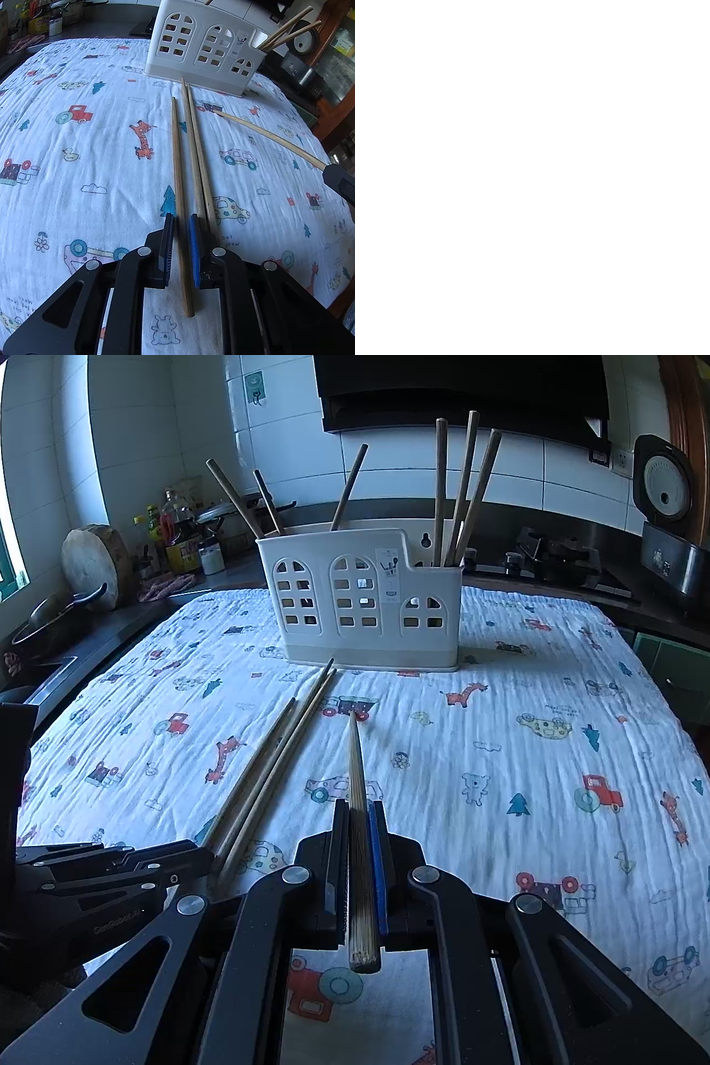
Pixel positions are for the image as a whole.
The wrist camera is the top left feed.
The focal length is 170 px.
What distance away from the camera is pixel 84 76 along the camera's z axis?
0.199 meters

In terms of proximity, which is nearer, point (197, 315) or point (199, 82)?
point (197, 315)

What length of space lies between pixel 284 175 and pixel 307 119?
2.910 feet

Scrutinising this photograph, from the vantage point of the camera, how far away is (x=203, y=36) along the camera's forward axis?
0.180m

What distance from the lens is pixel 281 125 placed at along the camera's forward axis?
27.6 centimetres

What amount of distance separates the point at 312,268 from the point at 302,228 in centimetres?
5.6

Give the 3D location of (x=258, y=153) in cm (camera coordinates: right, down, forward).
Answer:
(10.5, -3.1, 20.0)

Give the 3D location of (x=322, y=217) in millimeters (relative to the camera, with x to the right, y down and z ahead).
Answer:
(221, 62, 181)

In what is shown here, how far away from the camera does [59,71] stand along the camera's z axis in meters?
0.198

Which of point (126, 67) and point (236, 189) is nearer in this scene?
point (236, 189)

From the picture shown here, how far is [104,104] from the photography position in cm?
17.5

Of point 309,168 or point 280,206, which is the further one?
point 309,168

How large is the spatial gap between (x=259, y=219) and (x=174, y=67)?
24.7cm

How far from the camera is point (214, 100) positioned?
239 millimetres

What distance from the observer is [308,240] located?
151mm

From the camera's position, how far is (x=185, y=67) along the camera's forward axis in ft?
0.747

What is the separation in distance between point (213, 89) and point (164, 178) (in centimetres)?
20.9

